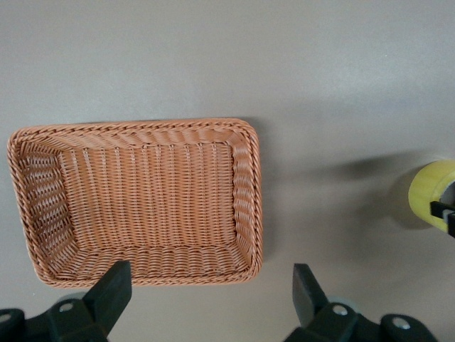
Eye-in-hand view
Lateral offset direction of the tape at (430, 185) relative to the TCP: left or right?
Right, judging by the image.
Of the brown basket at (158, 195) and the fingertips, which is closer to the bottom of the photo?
The fingertips are closer to the bottom edge than the brown basket at (158, 195).
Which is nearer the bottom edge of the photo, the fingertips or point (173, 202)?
The fingertips are closer to the bottom edge than point (173, 202).
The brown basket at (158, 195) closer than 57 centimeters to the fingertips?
Yep
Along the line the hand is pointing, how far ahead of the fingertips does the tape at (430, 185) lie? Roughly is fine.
Looks like 10 inches.
